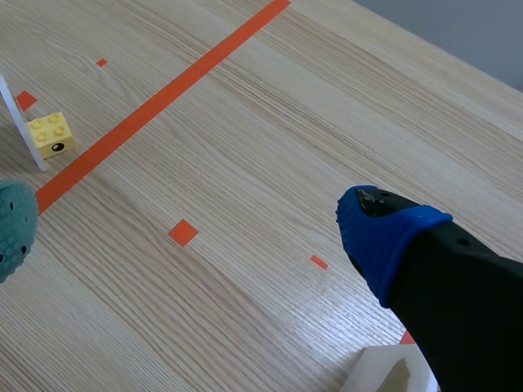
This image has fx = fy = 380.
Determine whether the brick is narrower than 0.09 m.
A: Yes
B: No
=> A
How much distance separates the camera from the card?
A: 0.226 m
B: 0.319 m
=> B
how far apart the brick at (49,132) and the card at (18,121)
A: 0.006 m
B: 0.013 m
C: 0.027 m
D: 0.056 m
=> C
